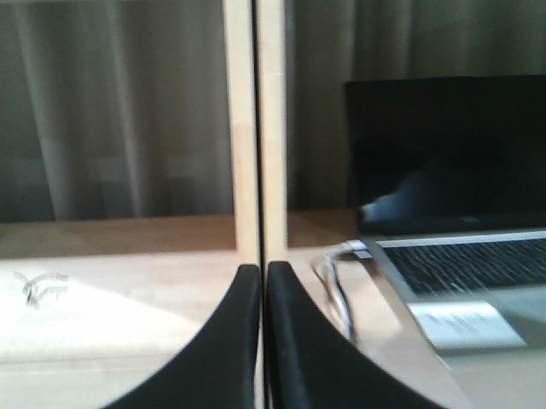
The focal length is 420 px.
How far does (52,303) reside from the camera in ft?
1.488

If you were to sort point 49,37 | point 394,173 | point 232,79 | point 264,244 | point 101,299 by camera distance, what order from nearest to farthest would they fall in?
point 232,79, point 264,244, point 101,299, point 394,173, point 49,37

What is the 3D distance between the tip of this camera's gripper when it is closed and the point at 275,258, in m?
0.254

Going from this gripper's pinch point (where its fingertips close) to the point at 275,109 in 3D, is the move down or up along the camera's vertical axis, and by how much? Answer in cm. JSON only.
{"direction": "up", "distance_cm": 9.2}

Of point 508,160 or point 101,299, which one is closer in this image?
point 101,299

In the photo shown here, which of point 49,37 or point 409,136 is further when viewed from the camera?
point 49,37

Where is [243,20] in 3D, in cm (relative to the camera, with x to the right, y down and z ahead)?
(-1.5, -11.8, 30.1)

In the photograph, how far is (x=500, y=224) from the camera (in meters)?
0.574

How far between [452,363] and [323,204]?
0.393 m

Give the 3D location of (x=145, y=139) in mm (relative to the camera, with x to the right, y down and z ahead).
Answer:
(-196, -79, 696)

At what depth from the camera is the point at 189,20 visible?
2.148ft

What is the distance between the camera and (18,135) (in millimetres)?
675

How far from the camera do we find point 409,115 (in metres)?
0.585

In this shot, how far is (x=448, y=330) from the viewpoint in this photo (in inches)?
15.04

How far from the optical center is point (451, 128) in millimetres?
586

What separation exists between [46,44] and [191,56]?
21.5cm

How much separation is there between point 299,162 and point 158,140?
238mm

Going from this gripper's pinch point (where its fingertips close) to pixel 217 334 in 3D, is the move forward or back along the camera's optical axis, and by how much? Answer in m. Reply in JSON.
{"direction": "back", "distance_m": 0.040}

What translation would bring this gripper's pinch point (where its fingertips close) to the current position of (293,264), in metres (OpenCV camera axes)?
(0.034, 0.064, 0.393)

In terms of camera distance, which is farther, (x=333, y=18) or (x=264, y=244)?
(x=333, y=18)

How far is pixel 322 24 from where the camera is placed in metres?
0.660

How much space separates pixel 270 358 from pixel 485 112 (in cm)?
59.8

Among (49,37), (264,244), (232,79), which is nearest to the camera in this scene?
(232,79)

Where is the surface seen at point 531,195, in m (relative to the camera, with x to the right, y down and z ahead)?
(0.364, 0.011, 0.584)

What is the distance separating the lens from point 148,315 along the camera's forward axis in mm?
427

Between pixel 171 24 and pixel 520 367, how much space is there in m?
0.620

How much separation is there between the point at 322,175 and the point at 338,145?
5.7 cm
